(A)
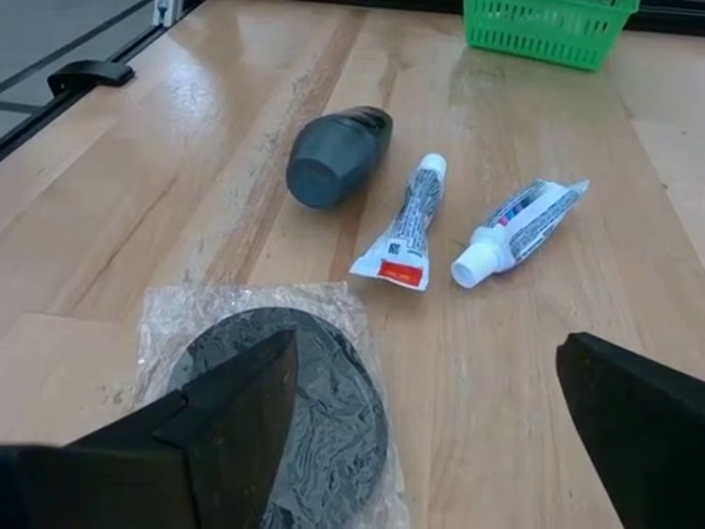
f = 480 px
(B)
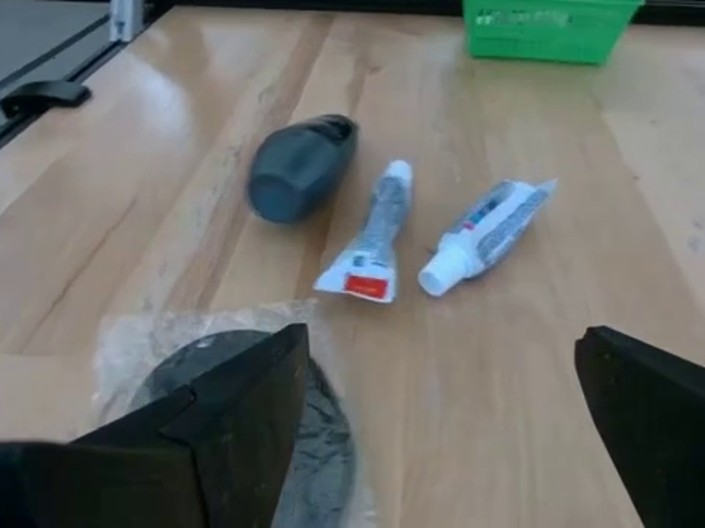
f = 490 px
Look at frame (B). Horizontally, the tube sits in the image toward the right.
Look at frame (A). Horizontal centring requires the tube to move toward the left.
